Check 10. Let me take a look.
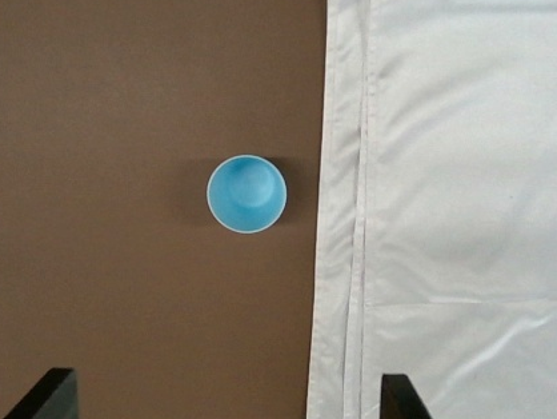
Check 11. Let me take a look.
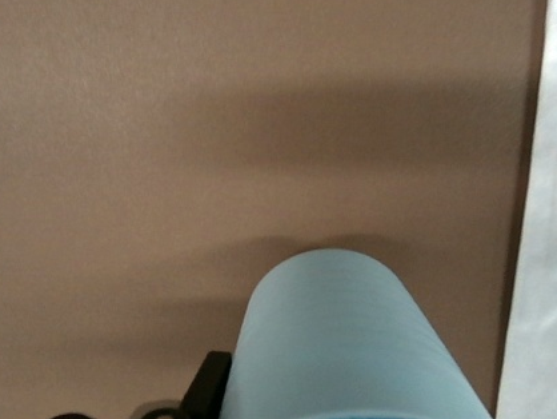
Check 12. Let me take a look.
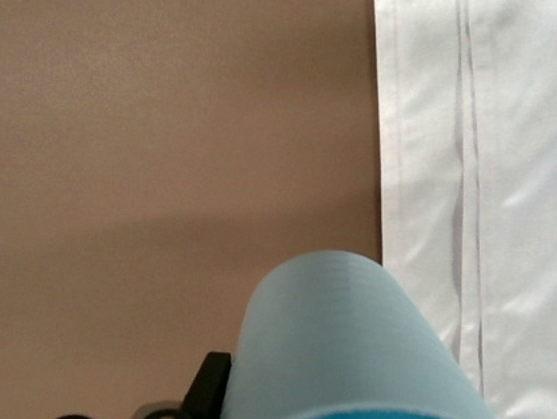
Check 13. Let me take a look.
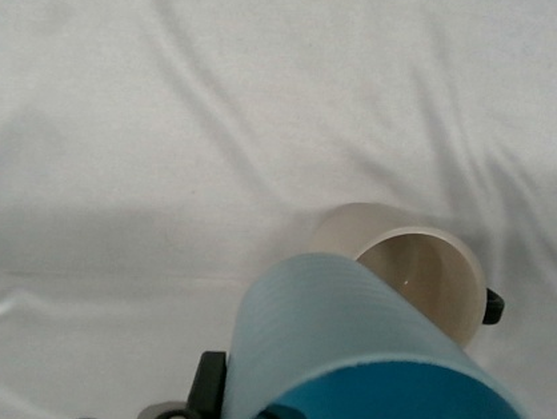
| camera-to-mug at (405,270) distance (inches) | 15.0 |
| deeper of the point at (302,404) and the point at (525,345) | point at (525,345) |
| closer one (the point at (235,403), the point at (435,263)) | point at (235,403) |
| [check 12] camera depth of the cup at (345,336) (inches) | 5.3 |
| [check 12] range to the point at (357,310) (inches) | 5.9 |
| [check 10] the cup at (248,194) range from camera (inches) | 22.9 |
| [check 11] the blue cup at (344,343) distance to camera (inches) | 5.0 |
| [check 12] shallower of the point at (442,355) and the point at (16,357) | point at (442,355) |
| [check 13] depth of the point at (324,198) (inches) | 14.3 |
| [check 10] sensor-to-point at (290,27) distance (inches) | 21.9 |
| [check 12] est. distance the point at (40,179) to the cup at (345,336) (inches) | 8.3 |
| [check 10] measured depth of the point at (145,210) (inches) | 23.2 |
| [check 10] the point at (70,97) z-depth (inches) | 22.4 |
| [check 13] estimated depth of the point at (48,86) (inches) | 12.6 |
